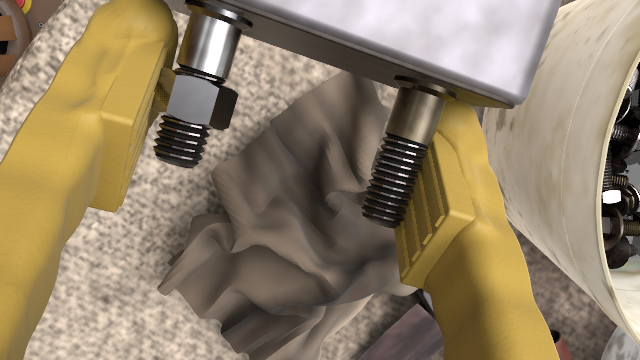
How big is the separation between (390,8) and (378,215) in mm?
42

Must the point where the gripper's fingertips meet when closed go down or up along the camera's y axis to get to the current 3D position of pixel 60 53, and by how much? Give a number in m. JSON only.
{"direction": "up", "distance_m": 0.031}

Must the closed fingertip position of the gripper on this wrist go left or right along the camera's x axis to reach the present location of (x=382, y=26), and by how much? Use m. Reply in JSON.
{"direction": "right", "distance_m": 0.018}

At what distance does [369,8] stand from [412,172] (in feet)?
0.12

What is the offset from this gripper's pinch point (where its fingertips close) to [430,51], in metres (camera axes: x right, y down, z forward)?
(0.027, -0.006, -0.028)

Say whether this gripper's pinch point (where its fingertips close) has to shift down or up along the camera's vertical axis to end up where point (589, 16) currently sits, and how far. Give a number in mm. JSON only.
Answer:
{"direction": "up", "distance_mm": 37}

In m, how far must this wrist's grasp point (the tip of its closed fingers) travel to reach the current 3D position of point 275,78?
0.11

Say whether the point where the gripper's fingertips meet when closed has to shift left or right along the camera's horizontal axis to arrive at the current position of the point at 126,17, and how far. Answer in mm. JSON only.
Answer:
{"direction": "left", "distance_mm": 30}

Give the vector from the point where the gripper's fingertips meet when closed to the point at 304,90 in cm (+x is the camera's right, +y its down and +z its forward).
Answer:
(0.1, -2.0, 10.5)

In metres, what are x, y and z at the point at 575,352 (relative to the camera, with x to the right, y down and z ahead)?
(0.124, 0.084, 0.284)

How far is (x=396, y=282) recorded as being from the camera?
245 millimetres

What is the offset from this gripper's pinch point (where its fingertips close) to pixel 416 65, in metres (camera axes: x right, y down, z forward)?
(0.025, -0.004, -0.027)

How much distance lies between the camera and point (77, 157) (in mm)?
86

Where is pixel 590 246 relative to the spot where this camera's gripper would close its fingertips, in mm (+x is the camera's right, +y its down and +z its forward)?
(80, 35, 23)

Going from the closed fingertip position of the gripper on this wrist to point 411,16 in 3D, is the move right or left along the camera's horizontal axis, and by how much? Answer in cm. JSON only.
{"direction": "right", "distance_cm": 2.3}

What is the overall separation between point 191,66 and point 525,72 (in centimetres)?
6.3

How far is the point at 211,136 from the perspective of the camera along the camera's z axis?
236 millimetres

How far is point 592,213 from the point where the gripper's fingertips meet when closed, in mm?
84

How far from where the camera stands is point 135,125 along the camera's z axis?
0.314ft

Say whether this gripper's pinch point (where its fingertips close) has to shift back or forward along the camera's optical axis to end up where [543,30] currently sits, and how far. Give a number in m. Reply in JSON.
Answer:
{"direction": "back", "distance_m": 0.025}
